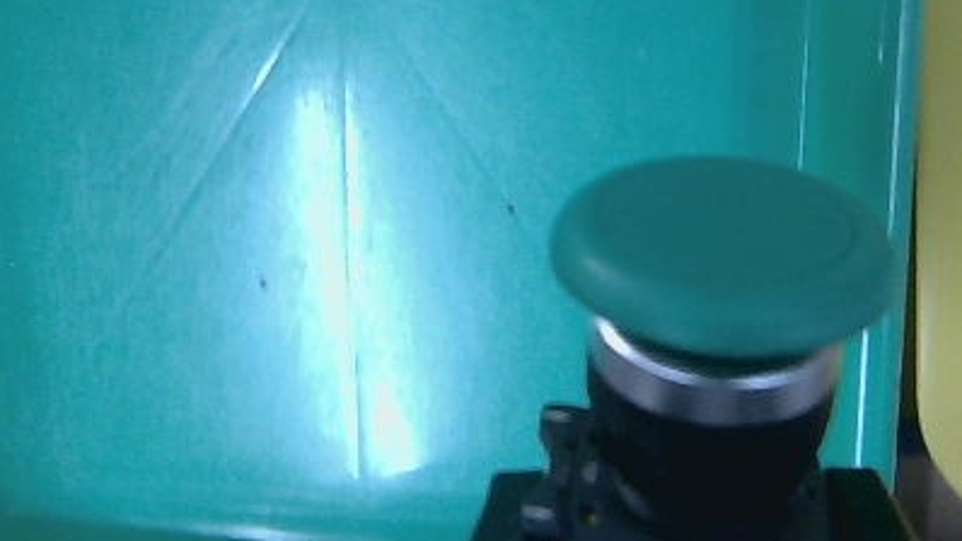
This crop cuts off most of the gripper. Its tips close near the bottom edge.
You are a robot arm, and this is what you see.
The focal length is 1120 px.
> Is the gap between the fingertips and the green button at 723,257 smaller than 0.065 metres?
yes
